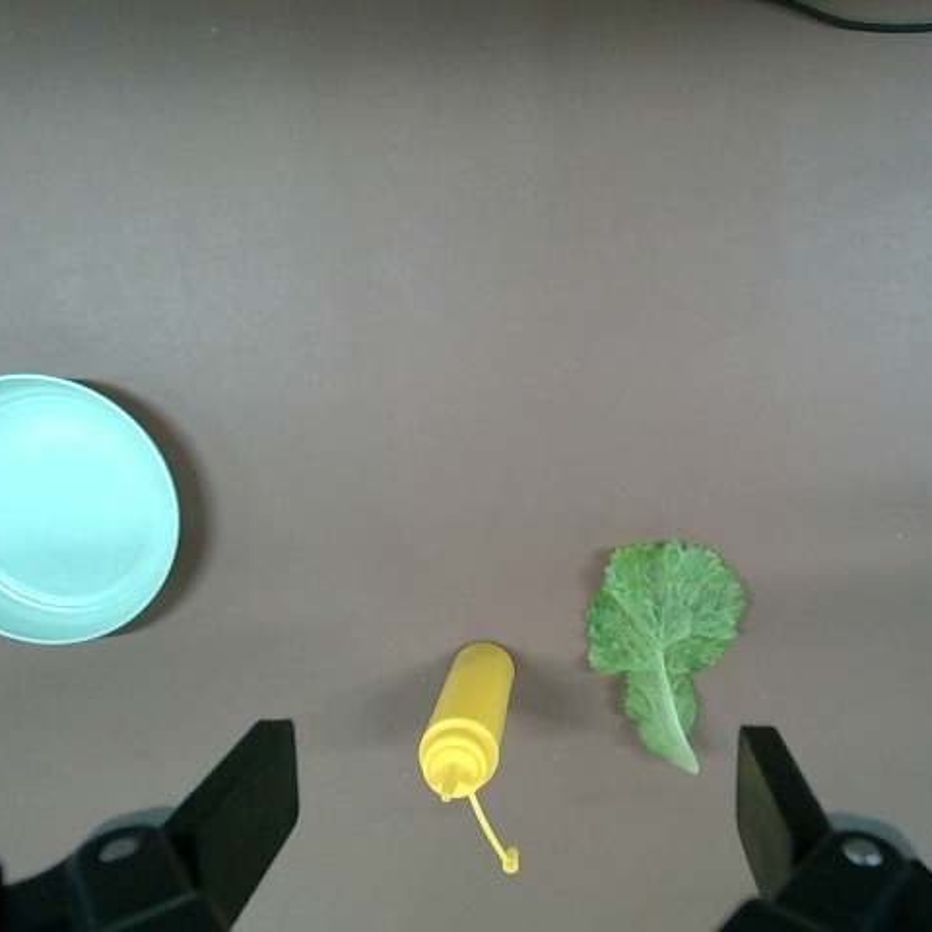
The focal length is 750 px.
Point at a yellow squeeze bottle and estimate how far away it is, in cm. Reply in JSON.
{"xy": [459, 748], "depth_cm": 43.0}
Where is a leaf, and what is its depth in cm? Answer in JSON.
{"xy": [666, 610], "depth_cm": 55.2}
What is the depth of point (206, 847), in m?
0.11
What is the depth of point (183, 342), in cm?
54.6
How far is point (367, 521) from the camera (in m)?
0.56
